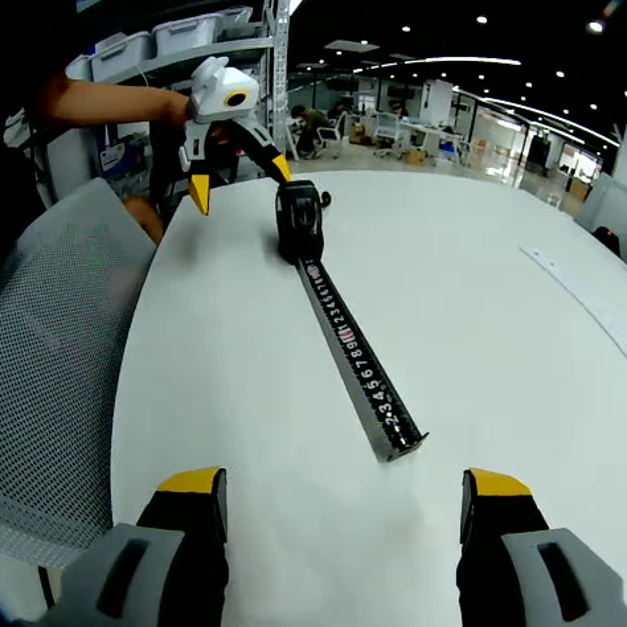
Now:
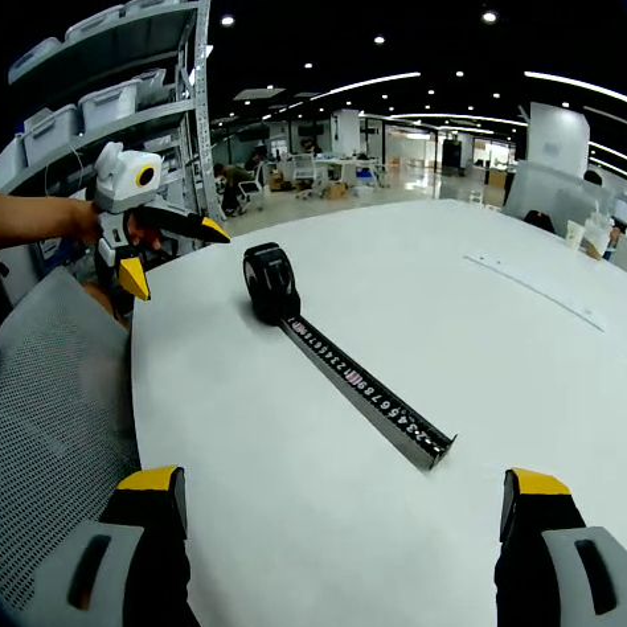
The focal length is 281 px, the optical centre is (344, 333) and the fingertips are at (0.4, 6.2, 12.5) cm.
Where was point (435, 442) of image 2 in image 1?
[404, 433]
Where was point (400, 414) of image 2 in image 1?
[378, 388]
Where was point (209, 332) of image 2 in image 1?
[228, 257]
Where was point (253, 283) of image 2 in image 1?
[280, 218]
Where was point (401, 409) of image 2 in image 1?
[382, 383]
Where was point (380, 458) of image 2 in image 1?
[344, 431]
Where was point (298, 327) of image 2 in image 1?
[312, 270]
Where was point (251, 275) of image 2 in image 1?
[280, 209]
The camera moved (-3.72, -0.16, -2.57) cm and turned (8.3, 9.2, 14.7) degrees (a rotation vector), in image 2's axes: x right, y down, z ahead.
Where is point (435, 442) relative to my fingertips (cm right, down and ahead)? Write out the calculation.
Match in image 1: (404, 433)
Lens distortion: too large to triangulate
Estimated depth ≈ 18.6 cm
Right of the camera ≈ 6.7 cm
Down from the camera ≈ 8.0 cm
Offset = (right, down, depth) - fingertips = (6.7, 8.0, 18.6) - (0.4, 6.2, 12.5) = (6.3, 1.8, 6.1) cm
Would closing now pinch that exact spot? no
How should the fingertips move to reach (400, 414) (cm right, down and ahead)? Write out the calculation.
Match in image 1: (378, 388)
Lens distortion: small
Corrected for the turn = (378, 388) rotated by (-8.3, -9.2, -14.7) degrees = (352, 426)
Shift in x = 352 - 400 = -48 px
Pixels from centre = 352 - 344 = 8 px
Depth = (focal length * move right - pixels from centre * move ahead) / shift = (281 * (-3.72) - 8 * (-2.57)) / (-48) = (-1045.32 - (-20.56)) / (-48) = -1024.76 / (-48) = 21.3 cm
Right of the camera ≈ 4.5 cm
Down from the camera ≈ 6.4 cm
Offset = (right, down, depth) - fingertips = (4.5, 6.4, 21.3) - (0.4, 6.2, 12.5) = (4.1, 0.2, 8.8) cm
Would closing now pinch that exact spot? no
